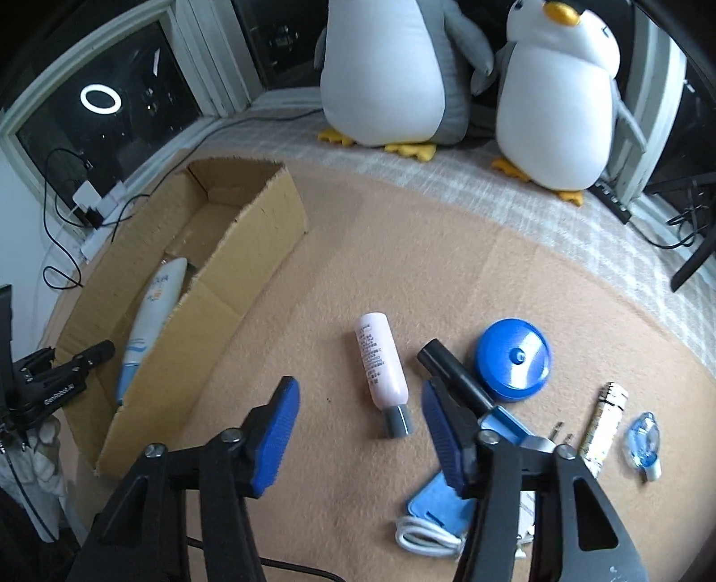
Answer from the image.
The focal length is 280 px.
How far away from the viewer does point <272, 88> sit?
=> 42.7 centimetres from the camera.
Find the depth of the pink bottle seen at <381, 364>.
=> It's 14.6 centimetres away.
Tell me the distance from the viewpoint to the tan mat seen at <358, 278>.
=> I'd estimate 19.5 centimetres.
Which one is more in the foreground, point <381, 130> or point <207, 382>?
=> That's point <207, 382>.
Can you measure the pink bottle seen at <381, 364> to the tan mat seen at <358, 278>?
=> approx 7.2 centimetres
